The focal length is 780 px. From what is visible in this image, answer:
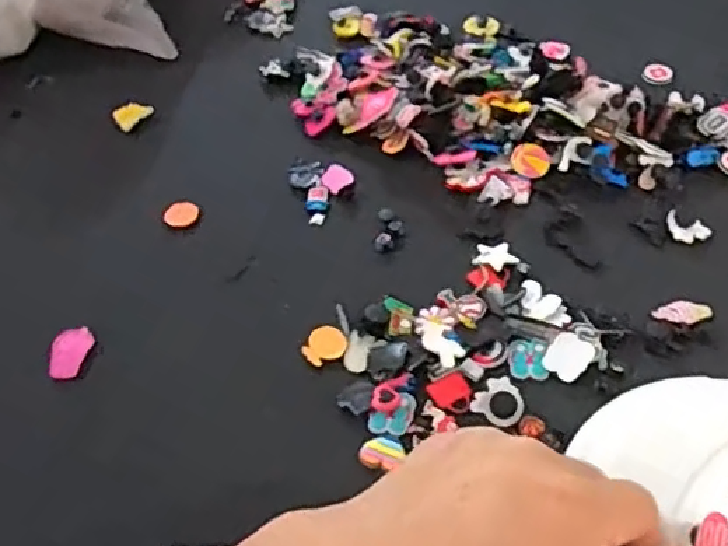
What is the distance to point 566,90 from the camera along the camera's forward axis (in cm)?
56.0

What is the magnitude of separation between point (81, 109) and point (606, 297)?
1.475ft

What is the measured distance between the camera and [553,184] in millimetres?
541

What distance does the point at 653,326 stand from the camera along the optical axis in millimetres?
451

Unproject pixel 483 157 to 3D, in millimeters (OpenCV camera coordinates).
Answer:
(86, -81, 553)

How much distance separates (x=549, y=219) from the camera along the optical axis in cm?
52.1

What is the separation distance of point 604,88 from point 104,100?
0.402 m

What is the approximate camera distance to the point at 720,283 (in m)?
0.473

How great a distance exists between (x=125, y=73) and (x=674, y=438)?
55.3 cm

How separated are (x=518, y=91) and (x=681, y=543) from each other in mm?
363

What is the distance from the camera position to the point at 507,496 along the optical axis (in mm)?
247

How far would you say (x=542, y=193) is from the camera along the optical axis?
1.759 feet

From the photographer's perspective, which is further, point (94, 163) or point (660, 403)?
point (94, 163)

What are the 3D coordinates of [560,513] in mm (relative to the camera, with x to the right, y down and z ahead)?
(62, 76, 243)

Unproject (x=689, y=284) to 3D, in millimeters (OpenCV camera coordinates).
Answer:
(200, 8, 473)

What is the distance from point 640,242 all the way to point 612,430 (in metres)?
0.200

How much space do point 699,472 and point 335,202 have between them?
31.4 cm

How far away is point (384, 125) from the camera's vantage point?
0.579m

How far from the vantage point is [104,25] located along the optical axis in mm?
689
